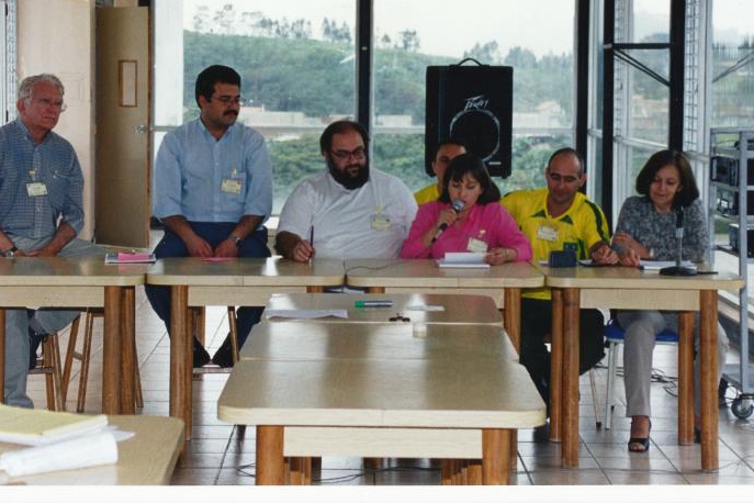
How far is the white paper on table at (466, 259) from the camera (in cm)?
553.5
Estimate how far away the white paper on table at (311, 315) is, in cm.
422.1
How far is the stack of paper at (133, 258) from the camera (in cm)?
558.6
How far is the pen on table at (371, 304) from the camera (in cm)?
445.7
